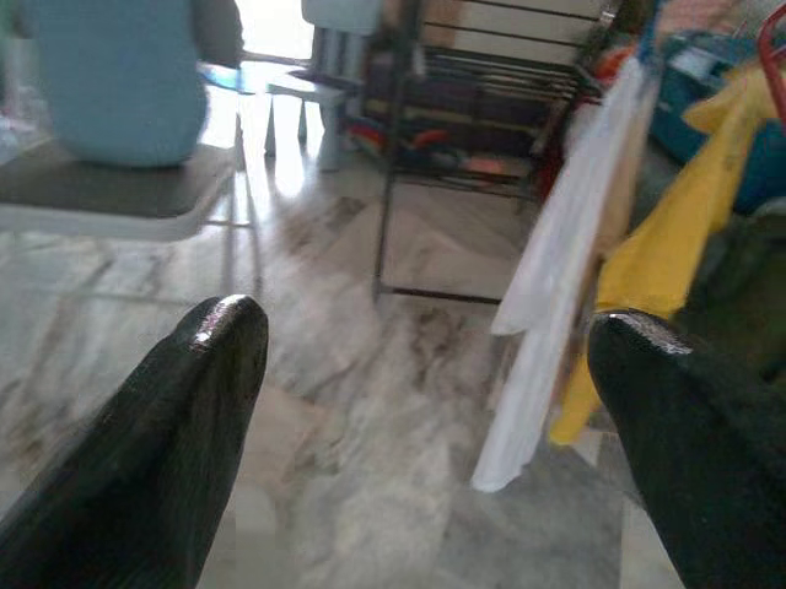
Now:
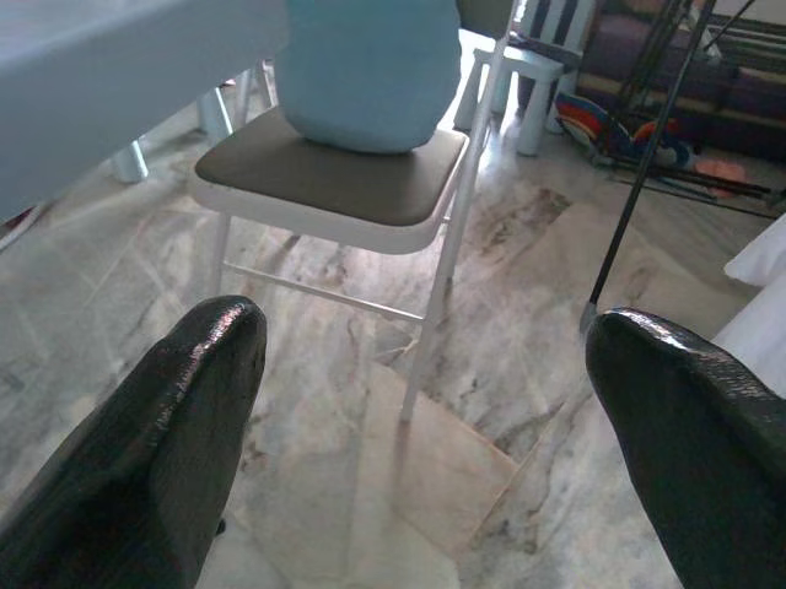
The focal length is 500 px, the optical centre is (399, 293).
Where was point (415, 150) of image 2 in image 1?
[184, 163]
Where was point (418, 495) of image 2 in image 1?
hidden
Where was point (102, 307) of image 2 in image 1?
out of view
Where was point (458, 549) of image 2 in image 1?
[271, 482]
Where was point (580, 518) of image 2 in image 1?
[373, 439]
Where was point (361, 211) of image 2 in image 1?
[132, 210]
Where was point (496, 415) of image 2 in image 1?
[303, 377]
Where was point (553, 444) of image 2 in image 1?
[351, 391]
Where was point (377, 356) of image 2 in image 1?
hidden
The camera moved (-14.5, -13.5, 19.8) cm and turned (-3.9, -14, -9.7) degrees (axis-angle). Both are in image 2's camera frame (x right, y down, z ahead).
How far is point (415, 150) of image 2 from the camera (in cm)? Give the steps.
Match in image 1: (184, 163)
Lens distortion: small
With the camera's turn undone = (184, 163) rotated by (3.9, 14, 9.7) degrees = (340, 113)
Parallax in x = 340 - 415 = -75 px
Pixels from centre = 340 - 399 = -59 px
Depth = (focal length × move right - pixels from centre × move ahead) / parallax = (500 × (-14.5) - (-59) × 19.8) / (-75) = (-7250 - (-1168.2)) / (-75) = -6081.8 / (-75) = 81.1 cm
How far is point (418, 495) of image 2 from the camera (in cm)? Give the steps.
Match in image 1: hidden, so can't triangulate
Estimated depth ≈ 81.4 cm
